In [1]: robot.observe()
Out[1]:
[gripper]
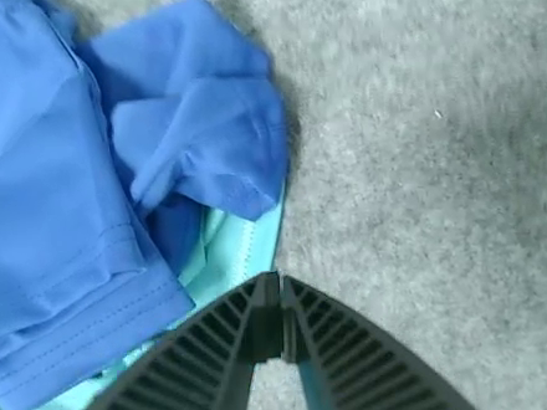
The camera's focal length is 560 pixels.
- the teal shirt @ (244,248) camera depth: 178 millimeters
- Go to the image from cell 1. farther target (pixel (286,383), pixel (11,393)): Pixel (286,383)
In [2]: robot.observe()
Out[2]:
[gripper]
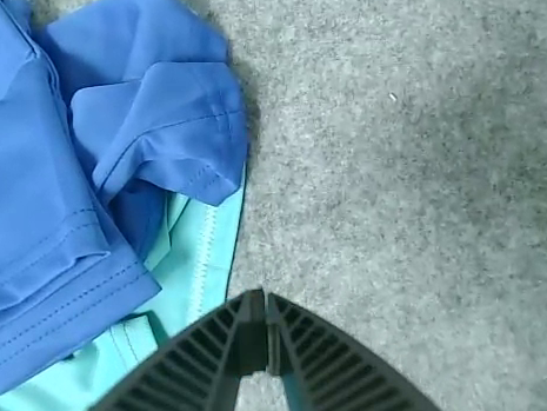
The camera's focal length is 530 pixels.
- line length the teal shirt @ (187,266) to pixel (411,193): 75 millimeters
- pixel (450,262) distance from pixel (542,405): 54 millimeters
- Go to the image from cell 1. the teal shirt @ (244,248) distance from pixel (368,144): 51 millimeters
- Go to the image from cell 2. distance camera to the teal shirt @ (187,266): 171 millimeters
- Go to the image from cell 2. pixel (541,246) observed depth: 165 millimeters
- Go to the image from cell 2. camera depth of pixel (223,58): 174 millimeters
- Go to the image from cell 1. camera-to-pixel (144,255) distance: 151 millimeters
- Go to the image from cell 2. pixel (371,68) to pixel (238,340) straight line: 101 millimeters
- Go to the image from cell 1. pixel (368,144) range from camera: 179 millimeters
